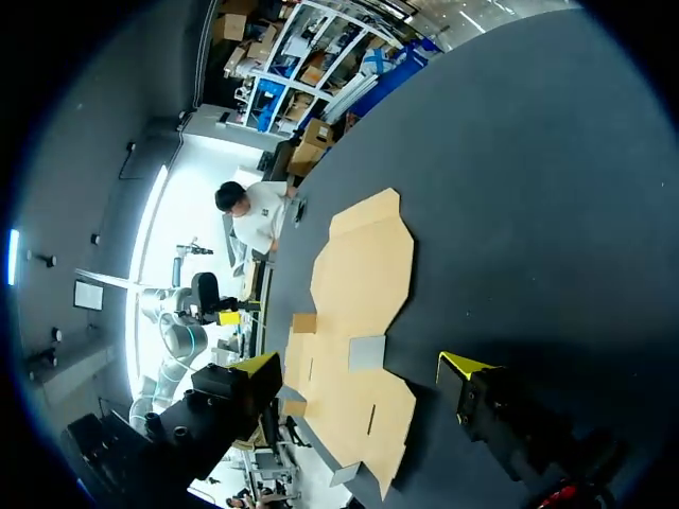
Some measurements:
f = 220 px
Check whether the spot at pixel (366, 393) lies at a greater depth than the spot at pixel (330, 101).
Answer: no
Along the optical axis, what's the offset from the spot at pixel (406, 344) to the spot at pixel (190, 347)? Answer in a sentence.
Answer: The depth of the spot at pixel (190, 347) exceeds that of the spot at pixel (406, 344) by 245 millimeters.
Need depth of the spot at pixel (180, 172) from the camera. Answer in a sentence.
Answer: In this image, the depth of the spot at pixel (180, 172) is roughly 2432 millimeters.
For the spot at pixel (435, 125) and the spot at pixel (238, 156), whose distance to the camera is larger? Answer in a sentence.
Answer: Between the spot at pixel (435, 125) and the spot at pixel (238, 156), the more distant from the lens is the spot at pixel (238, 156).
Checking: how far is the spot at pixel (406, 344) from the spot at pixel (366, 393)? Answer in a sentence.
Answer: In the real scene, the spot at pixel (406, 344) and the spot at pixel (366, 393) are separated by 91 millimeters, point to point.
